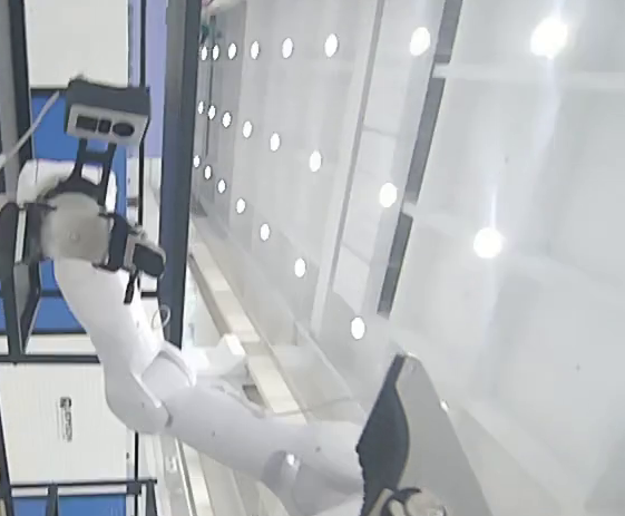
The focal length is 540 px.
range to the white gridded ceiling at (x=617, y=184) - 159.6 inches
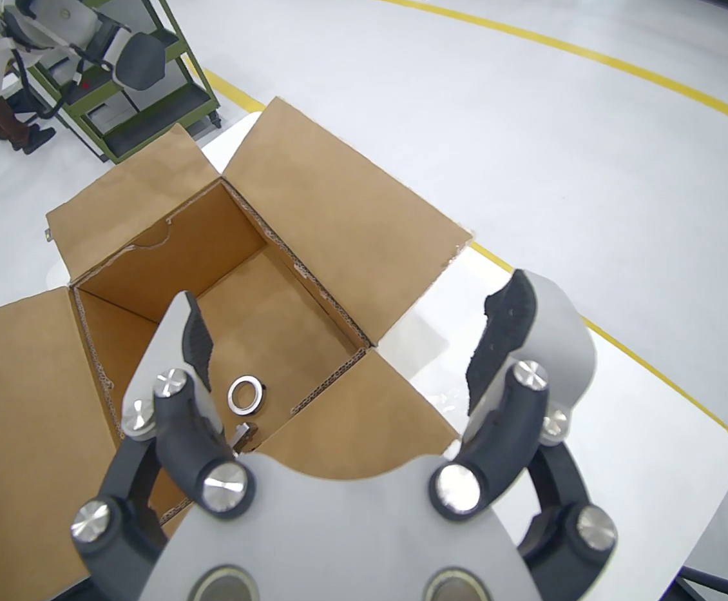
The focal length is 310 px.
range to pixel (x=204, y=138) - 60.6 inches
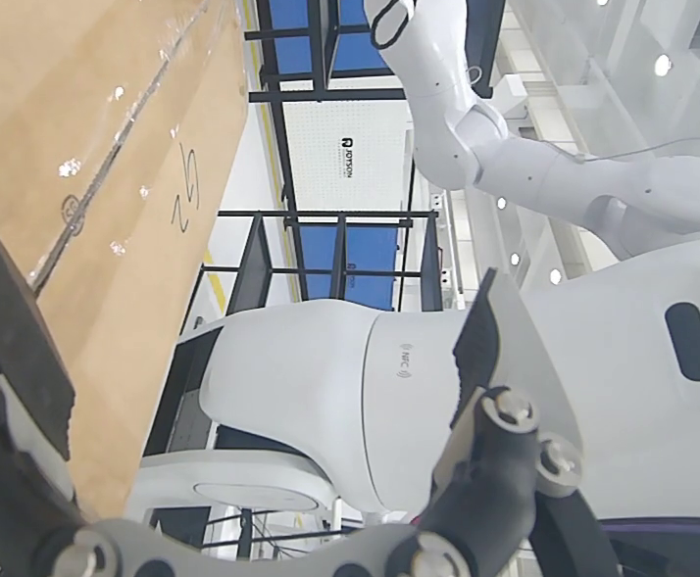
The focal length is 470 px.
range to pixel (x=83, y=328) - 5.5 inches
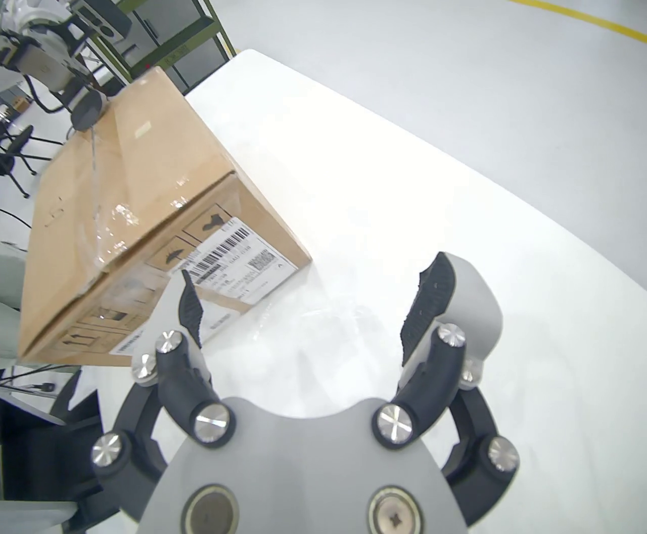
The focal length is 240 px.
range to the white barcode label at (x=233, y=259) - 8.8 inches
